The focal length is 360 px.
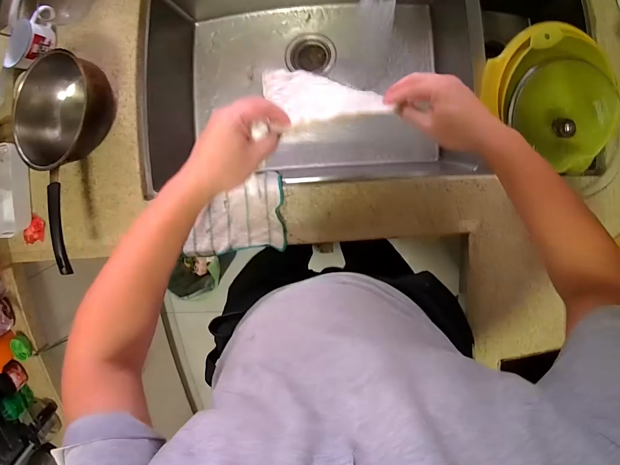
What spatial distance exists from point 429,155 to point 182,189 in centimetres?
53.9

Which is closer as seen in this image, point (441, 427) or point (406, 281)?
point (441, 427)

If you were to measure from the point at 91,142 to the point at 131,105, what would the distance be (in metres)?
0.09

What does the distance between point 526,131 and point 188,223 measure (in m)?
0.59

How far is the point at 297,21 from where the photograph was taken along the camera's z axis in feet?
2.21

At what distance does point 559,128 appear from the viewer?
0.47m

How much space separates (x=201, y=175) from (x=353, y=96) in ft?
0.73

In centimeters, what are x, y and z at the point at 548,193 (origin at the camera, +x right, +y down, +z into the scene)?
(24.0, -4.1, 30.8)

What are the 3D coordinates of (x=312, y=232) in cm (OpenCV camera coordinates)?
(0.4, 0.0, 54.7)

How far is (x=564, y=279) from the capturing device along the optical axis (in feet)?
1.00

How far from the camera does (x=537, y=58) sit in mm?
414

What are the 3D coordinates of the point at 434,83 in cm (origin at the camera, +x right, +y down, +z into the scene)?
(13.2, -16.5, 35.4)

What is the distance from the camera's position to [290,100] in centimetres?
46.1

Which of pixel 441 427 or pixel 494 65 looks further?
pixel 494 65

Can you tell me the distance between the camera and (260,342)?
1.085 ft

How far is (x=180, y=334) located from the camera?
141.8 centimetres

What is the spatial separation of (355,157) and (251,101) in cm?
40.3

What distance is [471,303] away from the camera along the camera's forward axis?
55.7 cm

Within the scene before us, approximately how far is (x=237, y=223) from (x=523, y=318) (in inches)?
20.54

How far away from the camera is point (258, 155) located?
1.272ft
